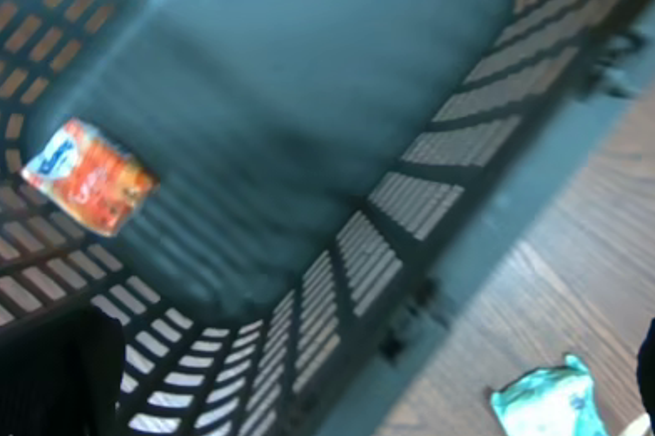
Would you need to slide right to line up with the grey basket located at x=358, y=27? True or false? False.
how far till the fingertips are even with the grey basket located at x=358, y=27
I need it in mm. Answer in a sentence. Along the gripper's pointing direction, the grey basket located at x=358, y=27 lies ahead of the fingertips by 342 millimeters.
